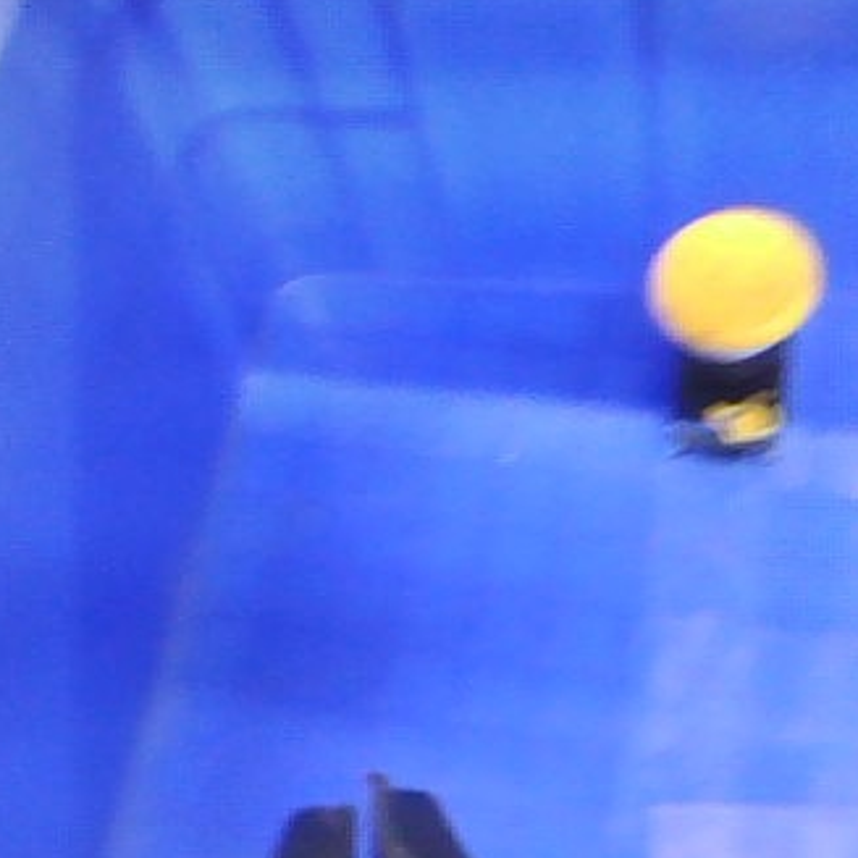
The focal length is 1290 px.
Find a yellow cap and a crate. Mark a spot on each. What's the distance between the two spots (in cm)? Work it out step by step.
Yellow cap: at (741, 274), depth ≈ 31.4 cm
Crate: at (122, 444), depth ≈ 35.7 cm
Difference across the image ≈ 16.2 cm
Depth difference = 35.7 - 31.4 = 4.3 cm
Straight-line distance = √(difference across the image² + depth difference²) = √(16.2² + 4.3²) = 16.8 cm
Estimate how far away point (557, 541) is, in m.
0.382
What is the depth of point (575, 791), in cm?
35.4
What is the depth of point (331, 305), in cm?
43.1
